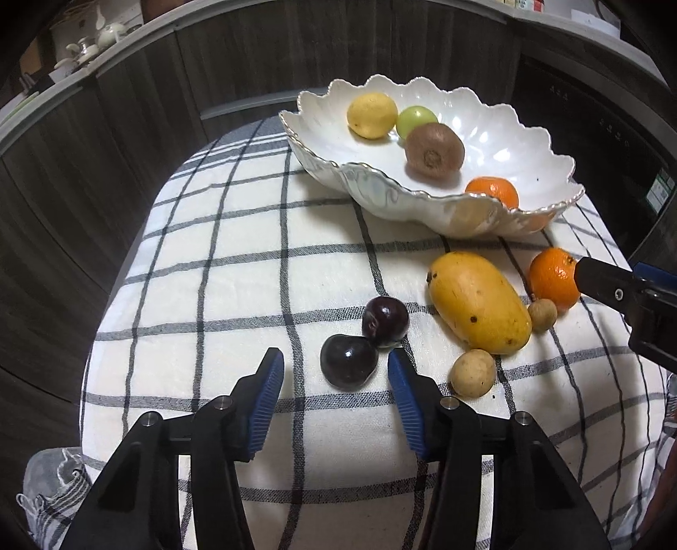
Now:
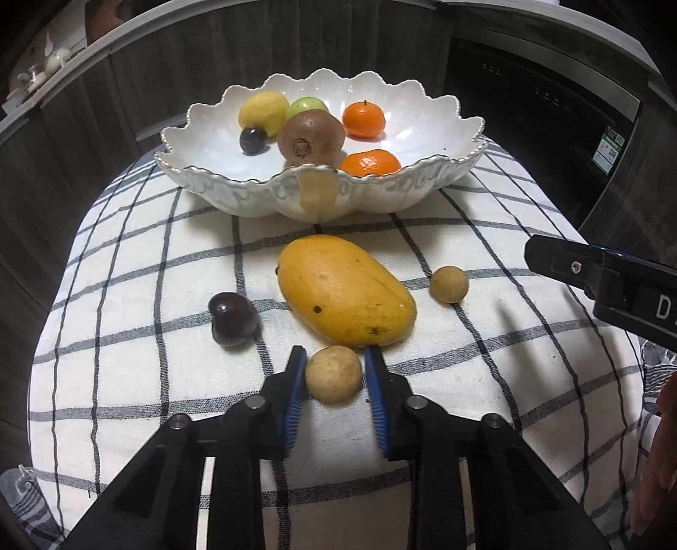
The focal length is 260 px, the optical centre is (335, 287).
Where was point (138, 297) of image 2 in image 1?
[257, 283]
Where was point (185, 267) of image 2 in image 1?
[314, 258]
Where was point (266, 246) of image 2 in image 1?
[398, 250]
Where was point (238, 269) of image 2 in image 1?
[374, 268]
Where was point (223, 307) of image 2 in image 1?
[386, 310]
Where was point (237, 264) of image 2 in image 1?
[372, 263]
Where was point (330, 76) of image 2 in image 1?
[429, 86]
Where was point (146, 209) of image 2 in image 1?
[248, 190]
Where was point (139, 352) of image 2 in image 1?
[264, 342]
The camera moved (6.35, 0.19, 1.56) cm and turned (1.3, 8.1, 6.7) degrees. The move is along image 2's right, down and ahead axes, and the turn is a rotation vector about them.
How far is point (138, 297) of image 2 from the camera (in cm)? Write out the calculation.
Same point in image 1: (257, 283)
Lens distortion: too large to triangulate
Depth: about 14.6 cm
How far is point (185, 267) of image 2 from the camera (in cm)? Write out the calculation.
Same point in image 1: (314, 258)
Lens distortion: too large to triangulate
Depth: about 16.1 cm
